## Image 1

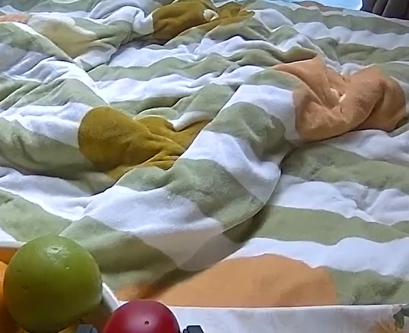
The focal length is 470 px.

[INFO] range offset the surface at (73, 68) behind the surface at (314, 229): 9.6in
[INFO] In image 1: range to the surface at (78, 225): 20.3in
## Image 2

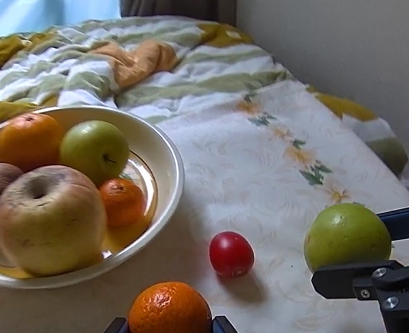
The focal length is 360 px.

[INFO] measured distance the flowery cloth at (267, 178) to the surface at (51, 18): 52.8in
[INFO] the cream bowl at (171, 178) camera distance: 10.7in
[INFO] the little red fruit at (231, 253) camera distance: 9.1in
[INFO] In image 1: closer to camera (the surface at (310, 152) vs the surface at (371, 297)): The surface at (371, 297)
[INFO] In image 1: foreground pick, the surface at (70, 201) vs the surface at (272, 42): The surface at (70, 201)
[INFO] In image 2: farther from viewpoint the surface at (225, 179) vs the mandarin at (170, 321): The surface at (225, 179)
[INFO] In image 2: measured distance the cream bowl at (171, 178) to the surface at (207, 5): 51.8in
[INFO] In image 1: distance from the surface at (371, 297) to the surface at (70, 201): 15.8in
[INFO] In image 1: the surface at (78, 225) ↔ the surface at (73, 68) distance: 15.4in
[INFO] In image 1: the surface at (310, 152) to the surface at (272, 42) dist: 12.3in
